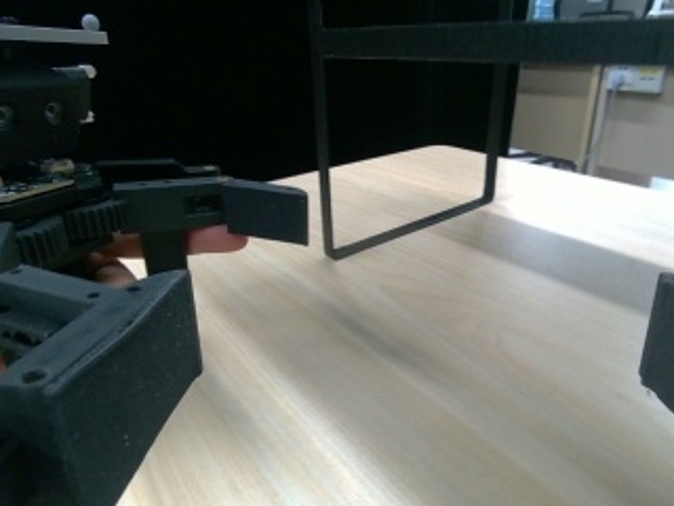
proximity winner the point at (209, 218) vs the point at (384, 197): the point at (209, 218)
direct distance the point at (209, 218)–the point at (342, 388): 11.2 centimetres
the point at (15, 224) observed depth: 19.8 centimetres
